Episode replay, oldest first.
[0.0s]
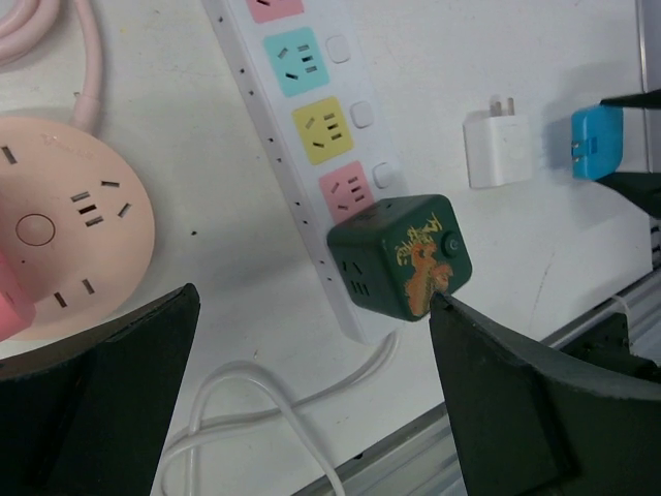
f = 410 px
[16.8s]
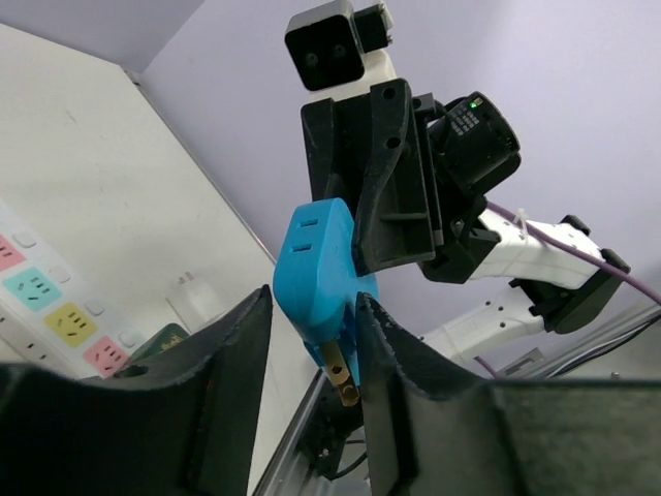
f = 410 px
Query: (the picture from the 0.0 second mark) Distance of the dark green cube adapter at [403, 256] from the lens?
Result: 0.208 meters
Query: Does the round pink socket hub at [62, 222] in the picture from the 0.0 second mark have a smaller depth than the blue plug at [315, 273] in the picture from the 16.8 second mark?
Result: no
